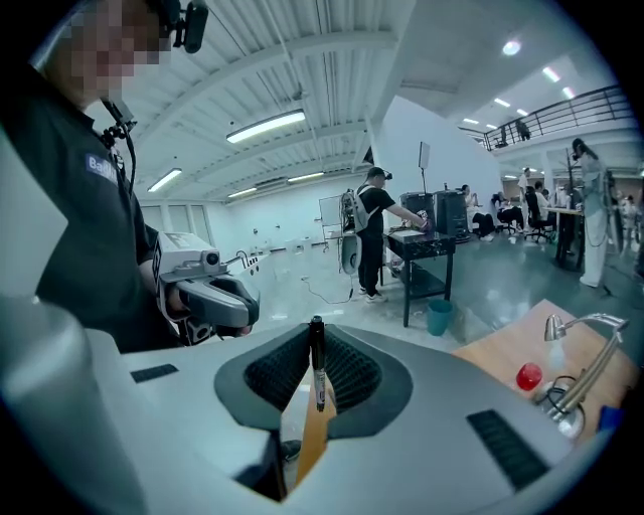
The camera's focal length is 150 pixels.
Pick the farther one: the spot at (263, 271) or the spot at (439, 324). spot at (263, 271)
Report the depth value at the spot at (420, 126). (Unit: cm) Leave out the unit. 212
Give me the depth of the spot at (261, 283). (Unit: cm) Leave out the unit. 279
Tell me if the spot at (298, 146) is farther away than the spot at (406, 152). Yes.
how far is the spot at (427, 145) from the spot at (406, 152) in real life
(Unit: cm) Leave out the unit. 62
